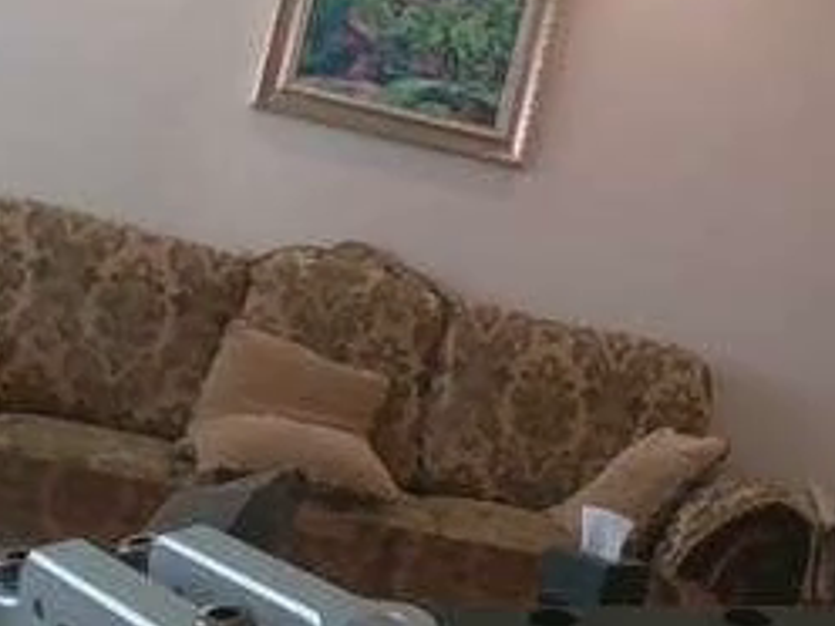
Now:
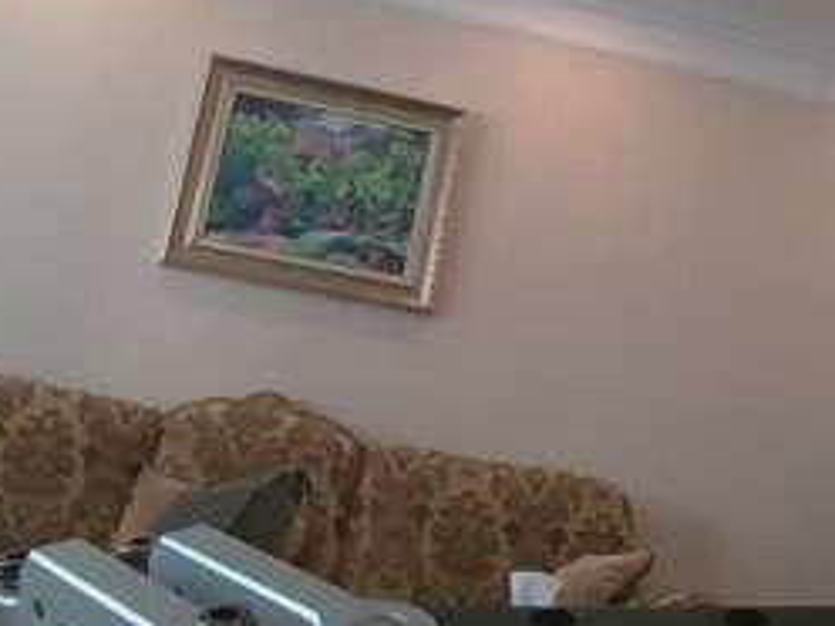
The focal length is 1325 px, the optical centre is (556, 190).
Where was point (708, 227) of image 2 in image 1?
[812, 90]
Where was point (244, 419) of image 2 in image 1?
[331, 271]
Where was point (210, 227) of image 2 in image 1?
[301, 71]
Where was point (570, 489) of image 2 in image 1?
[652, 358]
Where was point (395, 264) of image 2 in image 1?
[488, 116]
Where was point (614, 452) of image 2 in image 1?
[699, 316]
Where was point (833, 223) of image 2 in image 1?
out of view
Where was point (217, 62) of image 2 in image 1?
out of view
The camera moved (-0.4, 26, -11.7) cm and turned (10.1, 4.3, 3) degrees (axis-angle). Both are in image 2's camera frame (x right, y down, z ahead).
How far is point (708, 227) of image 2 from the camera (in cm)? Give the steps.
Same point in image 1: (812, 90)
Lens distortion: small
Without the rotation = (812, 90) rotated by (-10.1, -4.3, -3) degrees = (711, 313)
Disparity in y = 313 - 227 = 86 px
Pixels from centre = 313 - 190 = 123 px
Depth = (focal length · move down - pixels from centre · move ahead) / disparity = (1325 · 26 - 123 · (-11.7)) / 86 = (34450 - (-1439.1)) / 86 = 35889.1 / 86 = 417.3 cm
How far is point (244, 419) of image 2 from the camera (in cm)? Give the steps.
Same point in image 1: (331, 271)
Lens distortion: small
Without the rotation = (331, 271) rotated by (-10.1, -4.3, -3) degrees = (230, 529)
Disparity in y = 529 - 419 = 110 px
Pixels from centre = 529 - 190 = 339 px
Depth = (focal length · move down - pixels from centre · move ahead) / disparity = (1325 · 26 - 339 · (-11.7)) / 110 = (34450 - (-3966.3)) / 110 = 38416.3 / 110 = 349.2 cm
